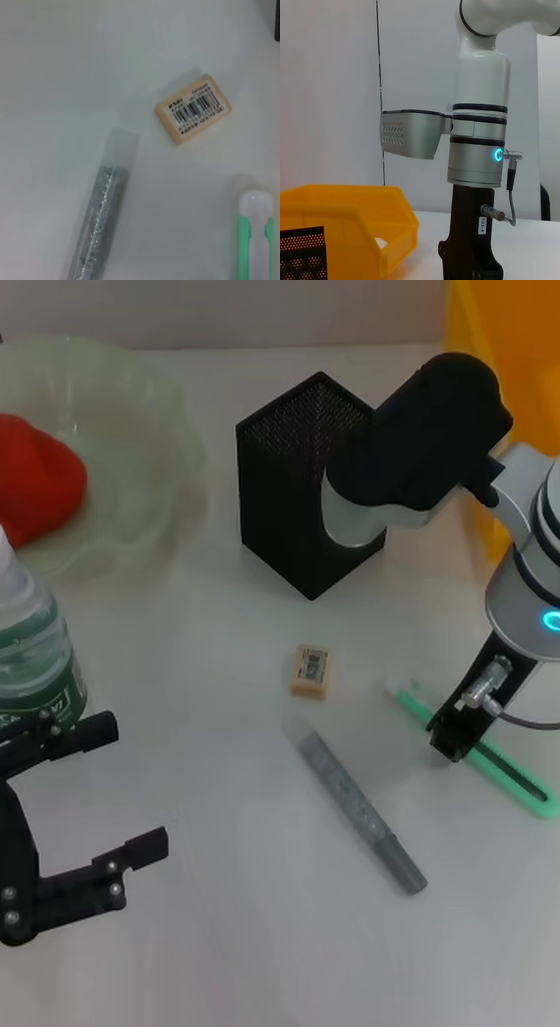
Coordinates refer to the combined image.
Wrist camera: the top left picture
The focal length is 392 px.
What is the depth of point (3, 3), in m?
0.204
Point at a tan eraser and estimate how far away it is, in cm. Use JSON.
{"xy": [193, 107], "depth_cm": 18.7}
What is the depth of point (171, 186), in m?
0.193
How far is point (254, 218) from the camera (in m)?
0.182
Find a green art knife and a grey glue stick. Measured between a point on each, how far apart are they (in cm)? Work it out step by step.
Green art knife: pixel (254, 236), depth ~ 18.0 cm
Grey glue stick: pixel (99, 223), depth ~ 18.1 cm
Gap in the image plane ~ 7.1 cm
Depth gap = 18.1 - 18.0 = 0.1 cm
Total distance = sqrt(gap in the image plane**2 + depth gap**2) = sqrt(7.1**2 + 0.1**2) = 7.1 cm
